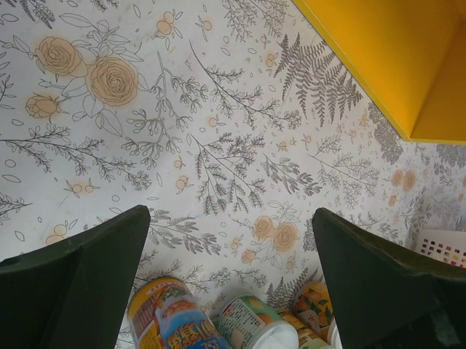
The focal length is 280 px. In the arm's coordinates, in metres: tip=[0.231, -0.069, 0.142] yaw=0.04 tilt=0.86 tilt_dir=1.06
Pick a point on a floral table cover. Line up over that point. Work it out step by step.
Floral table cover: pixel (211, 113)
Going straight down, the gripper lands at: (154, 176)
Gap right in the picture ≈ 0.058 m
Gap up in the picture ≈ 0.060 m
Picture right, in the arm's axes = (cos(yaw), sin(yaw)) = (cos(0.04), sin(0.04)) = (0.999, 0.040)
Picture up, in the arm's axes = (-sin(yaw), cos(yaw)) = (-0.040, 0.999)
Move = gap right × picture right + gap up × picture up = 0.058 × (0.999, 0.040) + 0.060 × (-0.040, 0.999) = (0.056, 0.062) m
New position = tip + move = (0.231, -0.069) + (0.056, 0.062) = (0.287, -0.007) m
Length of the move = √(0.056² + 0.062²) = 0.084 m
Lined up before the move (within 0.02 m)? 0.084 ≥ 0.02, so no
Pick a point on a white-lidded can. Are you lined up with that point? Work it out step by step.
White-lidded can: pixel (250, 325)
Going straight down, the gripper lands at: (154, 176)
Gap right in the picture ≈ 0.081 m
Gap up in the picture ≈ -0.158 m
Picture right, in the arm's axes = (cos(yaw), sin(yaw)) = (cos(0.04), sin(0.04)) = (0.999, 0.040)
Picture up, in the arm's axes = (-sin(yaw), cos(yaw)) = (-0.040, 0.999)
Move = gap right × picture right + gap up × picture up = 0.081 × (0.999, 0.040) + (-0.158) × (-0.040, 0.999) = (0.087, -0.155) m
New position = tip + move = (0.231, -0.069) + (0.087, -0.155) = (0.318, -0.224) m
Length of the move = √(0.087² + (-0.155)²) = 0.178 m
Lined up (within 0.02 m)? 0.178 ≥ 0.02, so no
